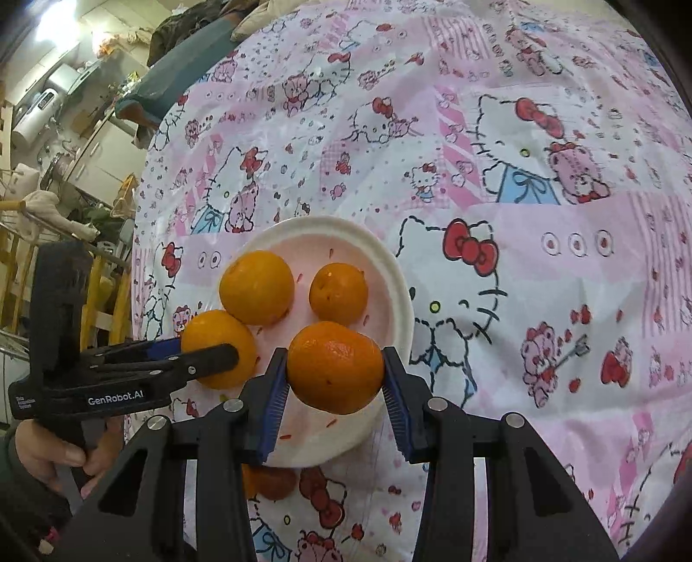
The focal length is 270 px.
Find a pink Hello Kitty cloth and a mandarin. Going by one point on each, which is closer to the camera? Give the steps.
Pink Hello Kitty cloth: pixel (513, 145), depth ≈ 16.1 cm
Mandarin: pixel (335, 365), depth ≈ 9.4 cm
Depths: 9.4 < 16.1
Answer: mandarin
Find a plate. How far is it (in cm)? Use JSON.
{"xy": [313, 435], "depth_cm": 16.1}
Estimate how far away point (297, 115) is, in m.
0.288
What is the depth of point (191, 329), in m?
0.184
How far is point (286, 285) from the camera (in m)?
0.197
